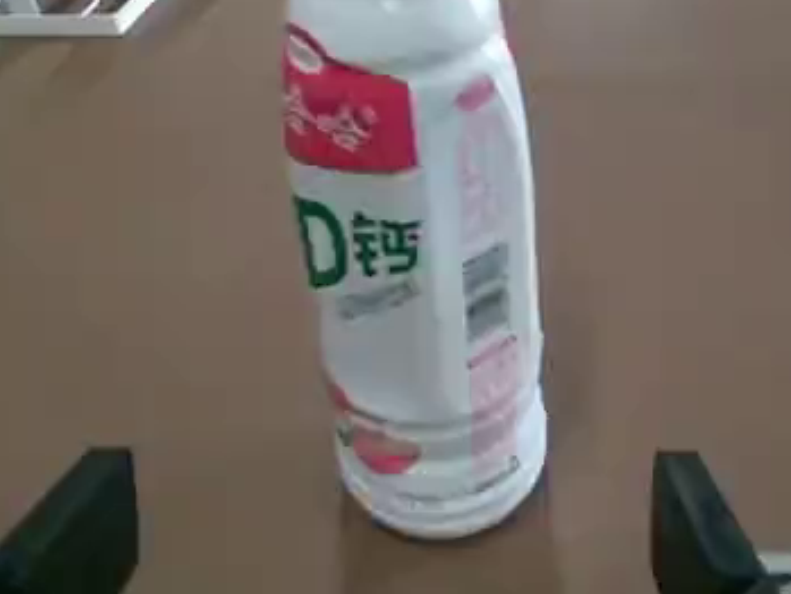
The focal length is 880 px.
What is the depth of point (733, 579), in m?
0.11
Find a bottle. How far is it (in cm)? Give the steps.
Location: (402, 189)
Edges: (290, 192), (530, 160)
Span in the image = sqrt((530 - 290)**2 + (192 - 160)**2) = 242 px
Real span ~ 5.7 cm
Distance = focal length * real span / span in the image = 880 * 5.7 / 242 = 20.7 cm
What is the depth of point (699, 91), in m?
0.47
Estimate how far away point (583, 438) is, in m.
0.29
